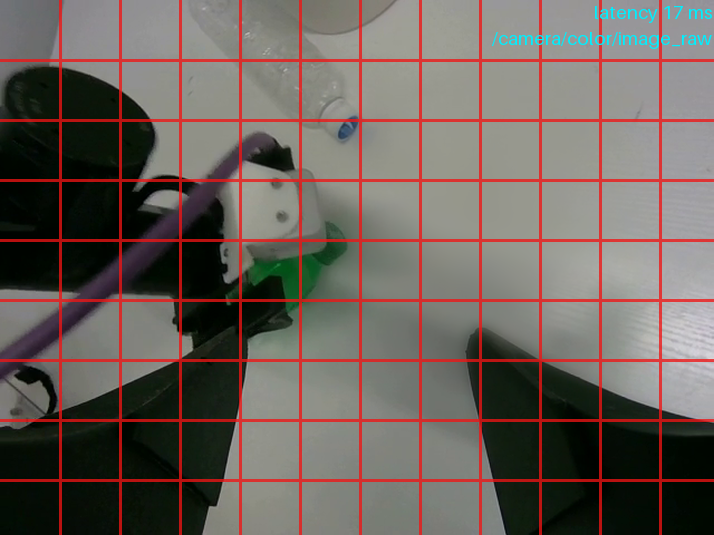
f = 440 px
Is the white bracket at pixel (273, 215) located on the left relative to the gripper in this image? yes
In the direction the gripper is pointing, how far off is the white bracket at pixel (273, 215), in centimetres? roughly 8.9 cm
